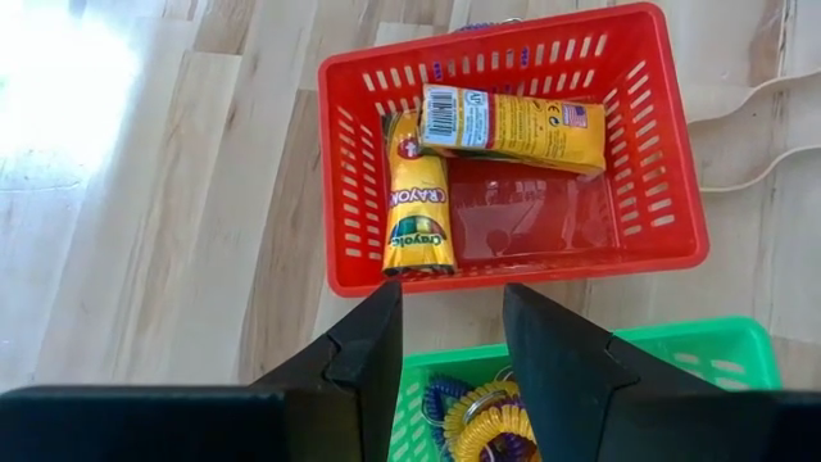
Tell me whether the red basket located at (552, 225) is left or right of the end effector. Right
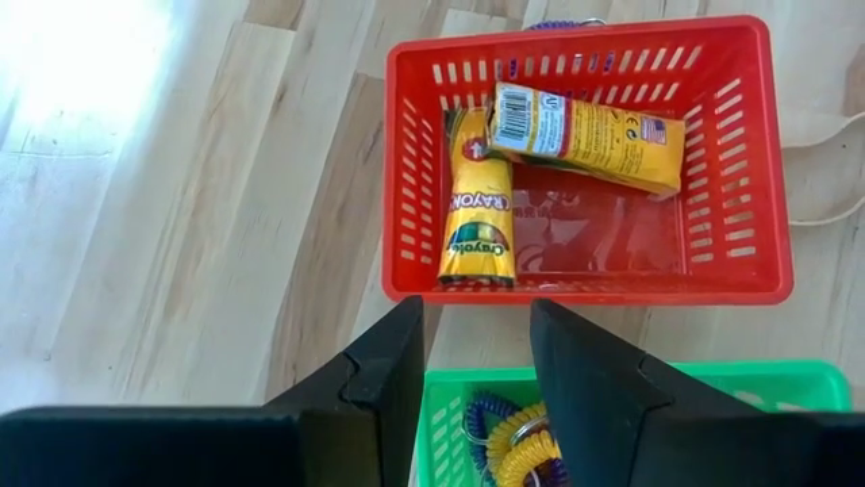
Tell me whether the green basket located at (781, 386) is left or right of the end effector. Right
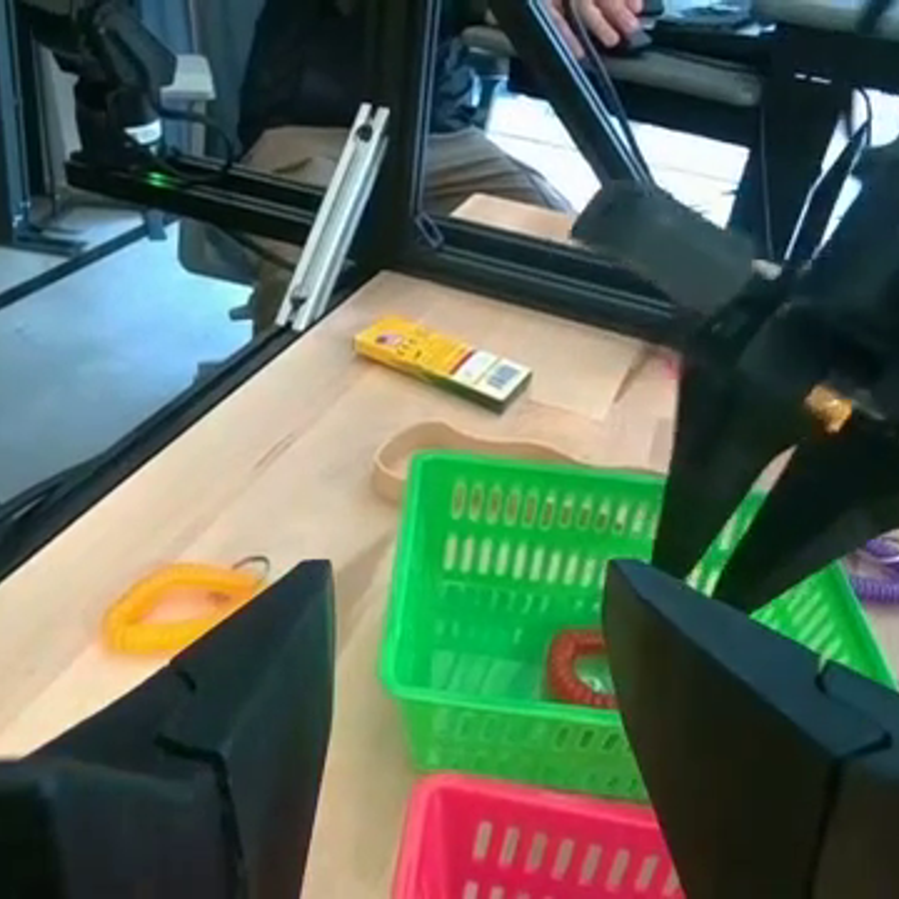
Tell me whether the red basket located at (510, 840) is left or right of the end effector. Right
